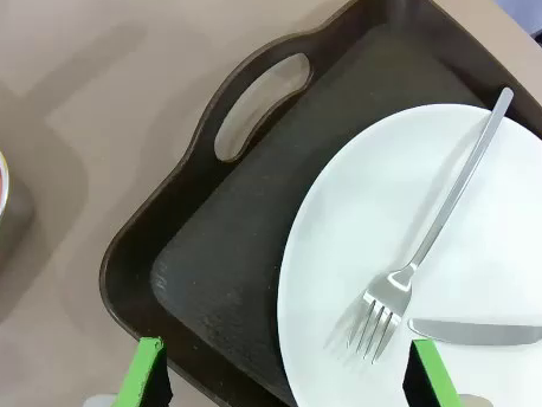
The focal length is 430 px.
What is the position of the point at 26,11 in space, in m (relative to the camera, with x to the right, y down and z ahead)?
(-0.178, -0.141, 0.255)

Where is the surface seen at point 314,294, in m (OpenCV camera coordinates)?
(0.023, 0.048, 0.226)

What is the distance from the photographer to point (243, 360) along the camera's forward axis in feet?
0.753

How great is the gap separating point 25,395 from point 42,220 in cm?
10.7

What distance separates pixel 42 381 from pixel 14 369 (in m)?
0.020

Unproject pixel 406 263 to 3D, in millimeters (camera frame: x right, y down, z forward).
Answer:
(80, 35, 243)

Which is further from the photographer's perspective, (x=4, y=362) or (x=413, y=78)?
(x=413, y=78)

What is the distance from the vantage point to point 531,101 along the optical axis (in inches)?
10.51

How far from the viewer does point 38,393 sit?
0.213 m

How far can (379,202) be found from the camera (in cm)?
24.2

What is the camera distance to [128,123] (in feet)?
0.822

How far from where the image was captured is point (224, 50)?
0.878 feet

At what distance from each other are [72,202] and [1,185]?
0.196 feet

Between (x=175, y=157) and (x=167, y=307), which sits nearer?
(x=167, y=307)

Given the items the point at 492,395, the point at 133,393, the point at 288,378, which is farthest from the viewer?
the point at 492,395

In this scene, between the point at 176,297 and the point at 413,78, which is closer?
the point at 176,297

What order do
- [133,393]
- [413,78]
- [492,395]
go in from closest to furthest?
[133,393]
[492,395]
[413,78]

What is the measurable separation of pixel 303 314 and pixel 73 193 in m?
0.150

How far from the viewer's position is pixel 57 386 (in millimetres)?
216

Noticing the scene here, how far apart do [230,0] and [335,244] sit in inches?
7.10

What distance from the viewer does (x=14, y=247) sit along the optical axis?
22.7cm

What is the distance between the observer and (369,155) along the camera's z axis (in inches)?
9.58

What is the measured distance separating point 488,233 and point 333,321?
0.119 metres
